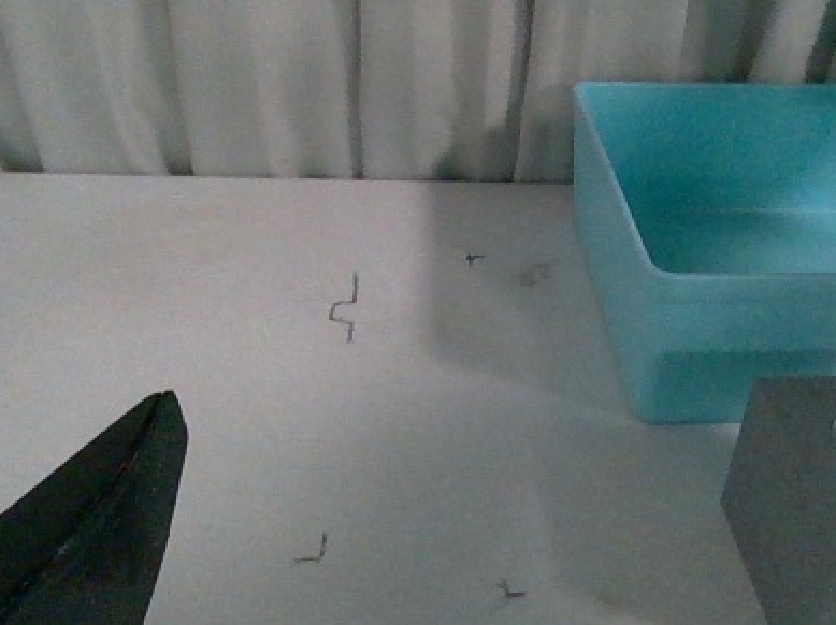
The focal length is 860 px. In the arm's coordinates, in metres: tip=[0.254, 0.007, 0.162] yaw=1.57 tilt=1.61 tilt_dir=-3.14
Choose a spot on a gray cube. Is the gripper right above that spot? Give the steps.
Gray cube: at (806, 510)
Where the gripper would land: below the picture
Gap right in the picture ≈ 0.136 m
Gap up in the picture ≈ 0.152 m
Picture right, in the arm's axes = (cos(yaw), sin(yaw)) = (cos(1.57), sin(1.57)) = (0.001, 1.000)
Picture up, in the arm's axes = (-sin(yaw), cos(yaw)) = (-1.000, 0.001)
Move = gap right × picture right + gap up × picture up = 0.136 × (0.001, 1.000) + 0.152 × (-1.000, 0.001) = (-0.152, 0.136) m
New position = tip + move = (0.254, 0.007) + (-0.152, 0.136) = (0.102, 0.143) m
Length of the move = √((-0.152)² + 0.136²) = 0.204 m
Lined up (within 0.02 m)? 0.204 ≥ 0.02, so no
